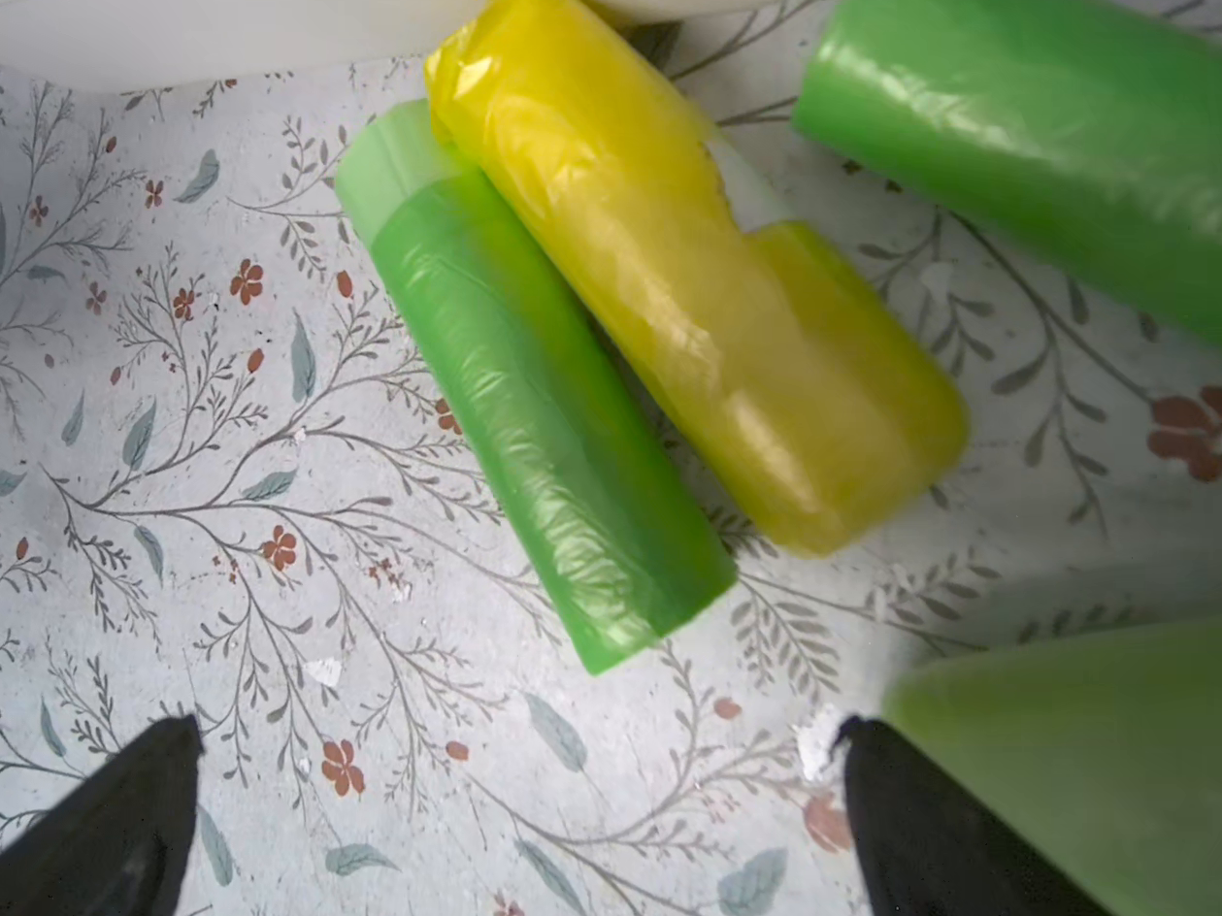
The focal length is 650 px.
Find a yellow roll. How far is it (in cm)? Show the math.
Pixel: (759, 338)
Endpoints: (478, 16), (898, 505)
Apparent size = sqrt((898 - 478)^2 + (505 - 16)^2) = 645 px
True size ≈ 13.5 cm
Depth = focal length * true size / apparent size = 650 * 13.5 / 645 = 13.6 cm
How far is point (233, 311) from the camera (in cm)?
25.8
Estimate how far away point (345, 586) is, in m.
0.230
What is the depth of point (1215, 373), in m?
0.137
